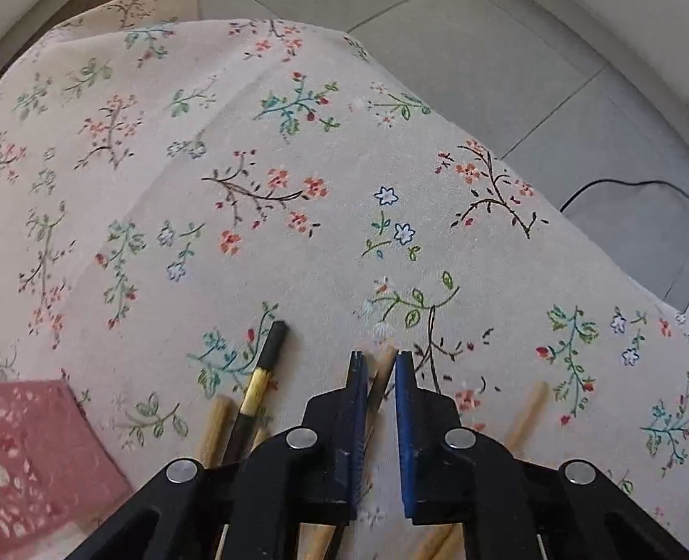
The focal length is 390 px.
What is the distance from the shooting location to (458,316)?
15.8cm

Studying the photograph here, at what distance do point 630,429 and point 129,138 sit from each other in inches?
12.19

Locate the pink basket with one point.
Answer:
(2, 462)

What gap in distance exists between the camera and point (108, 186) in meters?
0.18

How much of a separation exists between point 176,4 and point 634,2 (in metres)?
0.58

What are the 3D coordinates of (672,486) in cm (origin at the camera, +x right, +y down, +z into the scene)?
(17.7, 11.9, 13.2)

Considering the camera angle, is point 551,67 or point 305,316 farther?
point 551,67

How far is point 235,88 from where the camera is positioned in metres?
0.18

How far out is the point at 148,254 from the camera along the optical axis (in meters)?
0.17

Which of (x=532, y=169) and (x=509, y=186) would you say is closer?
(x=509, y=186)

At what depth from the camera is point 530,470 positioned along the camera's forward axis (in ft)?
0.22

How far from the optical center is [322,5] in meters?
0.51

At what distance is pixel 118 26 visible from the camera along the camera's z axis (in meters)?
0.25

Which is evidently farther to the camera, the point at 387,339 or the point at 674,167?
the point at 674,167

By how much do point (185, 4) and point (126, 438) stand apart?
374mm

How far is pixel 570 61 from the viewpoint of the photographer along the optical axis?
0.47 meters

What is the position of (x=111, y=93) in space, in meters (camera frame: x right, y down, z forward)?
(-0.153, -0.116, 0.193)

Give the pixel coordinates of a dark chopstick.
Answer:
(383, 381)

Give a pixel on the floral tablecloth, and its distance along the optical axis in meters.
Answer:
(272, 186), 0.174 meters

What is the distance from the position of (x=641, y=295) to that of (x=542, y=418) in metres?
0.08
